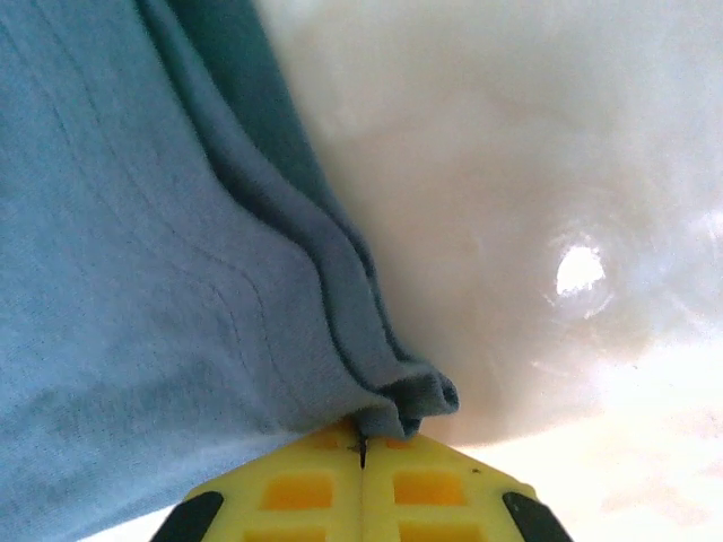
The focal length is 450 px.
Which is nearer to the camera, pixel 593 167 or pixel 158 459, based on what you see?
pixel 593 167

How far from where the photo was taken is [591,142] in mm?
64

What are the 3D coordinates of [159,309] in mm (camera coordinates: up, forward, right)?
(-6, 83, -38)

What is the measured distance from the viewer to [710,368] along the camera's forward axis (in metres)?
0.08

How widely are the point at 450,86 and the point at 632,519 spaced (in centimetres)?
9.9

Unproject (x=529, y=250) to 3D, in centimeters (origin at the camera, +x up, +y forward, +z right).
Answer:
(0.4, 7.2, 2.7)

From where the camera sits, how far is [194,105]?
0.221 ft

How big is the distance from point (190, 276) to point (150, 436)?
0.137 feet

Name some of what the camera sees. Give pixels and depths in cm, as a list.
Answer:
- hem [407,396]: 8.4 cm

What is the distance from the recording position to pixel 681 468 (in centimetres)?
8.8

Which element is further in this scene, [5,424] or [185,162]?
[5,424]

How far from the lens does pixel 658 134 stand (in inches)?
2.45

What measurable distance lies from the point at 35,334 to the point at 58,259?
0.02 meters

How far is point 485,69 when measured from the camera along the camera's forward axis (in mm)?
61

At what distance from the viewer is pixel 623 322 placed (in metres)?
0.08

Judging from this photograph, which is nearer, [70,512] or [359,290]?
[359,290]

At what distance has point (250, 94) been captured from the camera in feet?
0.22

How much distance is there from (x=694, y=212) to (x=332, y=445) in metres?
0.07
